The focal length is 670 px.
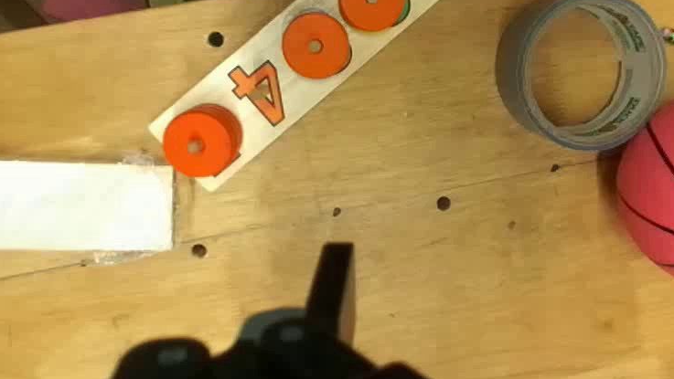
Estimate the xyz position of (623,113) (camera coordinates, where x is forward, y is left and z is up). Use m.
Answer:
(0.400, -0.178, 0.047)

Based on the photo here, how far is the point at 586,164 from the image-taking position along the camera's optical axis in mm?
435

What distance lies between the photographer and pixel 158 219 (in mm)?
417

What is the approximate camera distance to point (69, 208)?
0.405 meters

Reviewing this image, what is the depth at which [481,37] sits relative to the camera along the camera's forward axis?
41.3 cm

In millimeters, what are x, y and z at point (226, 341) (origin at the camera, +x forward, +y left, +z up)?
(455, 72, -100)

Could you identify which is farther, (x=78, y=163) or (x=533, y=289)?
(x=533, y=289)

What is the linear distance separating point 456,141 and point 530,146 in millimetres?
50

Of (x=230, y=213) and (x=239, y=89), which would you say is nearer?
(x=239, y=89)

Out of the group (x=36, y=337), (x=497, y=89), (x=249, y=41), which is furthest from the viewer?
(x=36, y=337)

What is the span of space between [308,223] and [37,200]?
15.5cm

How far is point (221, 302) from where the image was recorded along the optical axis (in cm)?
44.9

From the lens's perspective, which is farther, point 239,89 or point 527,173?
point 527,173

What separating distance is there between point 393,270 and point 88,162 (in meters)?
0.201

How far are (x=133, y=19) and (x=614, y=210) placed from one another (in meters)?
0.331

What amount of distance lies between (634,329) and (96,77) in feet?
1.296

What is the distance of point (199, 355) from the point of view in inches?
4.40

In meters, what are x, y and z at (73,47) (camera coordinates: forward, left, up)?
(0.409, 0.152, 0.083)

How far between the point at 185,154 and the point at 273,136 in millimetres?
65

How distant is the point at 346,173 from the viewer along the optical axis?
0.431 m

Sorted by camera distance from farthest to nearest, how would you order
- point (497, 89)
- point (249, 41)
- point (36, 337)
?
1. point (36, 337)
2. point (497, 89)
3. point (249, 41)

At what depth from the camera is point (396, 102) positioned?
0.421 m

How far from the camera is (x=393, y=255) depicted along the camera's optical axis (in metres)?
0.445
